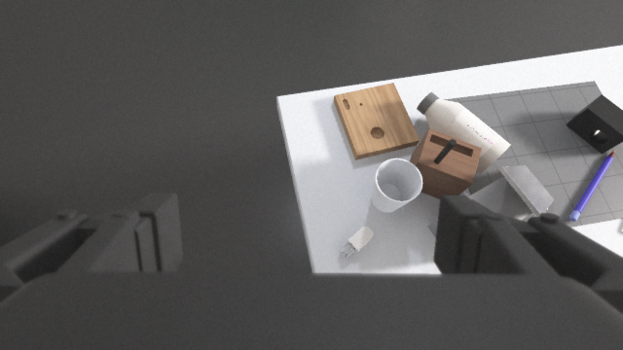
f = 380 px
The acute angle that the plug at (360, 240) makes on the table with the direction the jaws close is 42 deg.
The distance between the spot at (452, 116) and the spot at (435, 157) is 0.078 meters.
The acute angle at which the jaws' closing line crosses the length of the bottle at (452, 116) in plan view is 47 deg.
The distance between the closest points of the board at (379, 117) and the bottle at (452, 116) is 0.013 meters.
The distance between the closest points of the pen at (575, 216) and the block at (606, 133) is 0.006 meters.
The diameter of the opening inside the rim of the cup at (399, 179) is 0.051 meters.
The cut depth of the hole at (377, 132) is 0.007 meters.
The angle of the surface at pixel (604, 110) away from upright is 90 deg.
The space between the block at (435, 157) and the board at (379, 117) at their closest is 0.010 meters.
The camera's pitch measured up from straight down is 24 deg.
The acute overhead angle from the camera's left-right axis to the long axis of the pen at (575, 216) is 49 deg.
